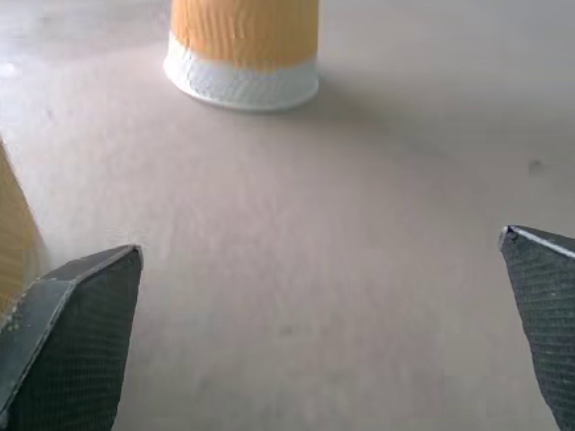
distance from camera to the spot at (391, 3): 36.4 cm.
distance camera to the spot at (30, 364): 6.0 cm.
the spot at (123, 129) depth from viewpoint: 20.7 cm.
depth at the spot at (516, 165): 21.6 cm.
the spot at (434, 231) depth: 17.7 cm.
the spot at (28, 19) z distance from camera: 28.3 cm.
